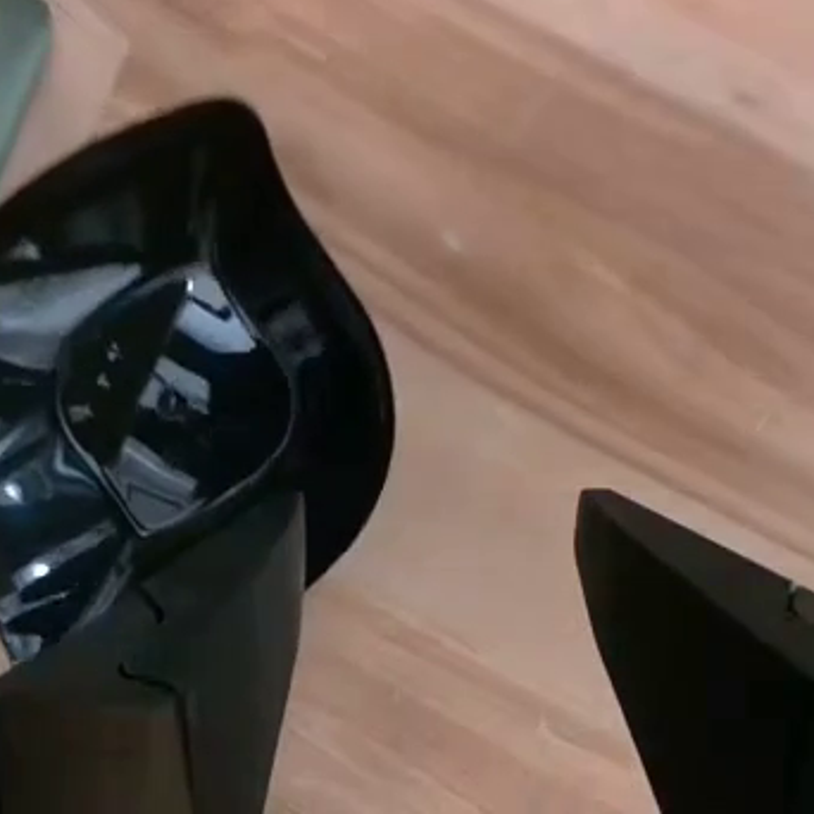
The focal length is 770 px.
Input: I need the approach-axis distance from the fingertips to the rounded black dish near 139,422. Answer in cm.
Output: 4.3
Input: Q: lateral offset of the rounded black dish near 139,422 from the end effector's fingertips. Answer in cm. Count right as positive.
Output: -5.8
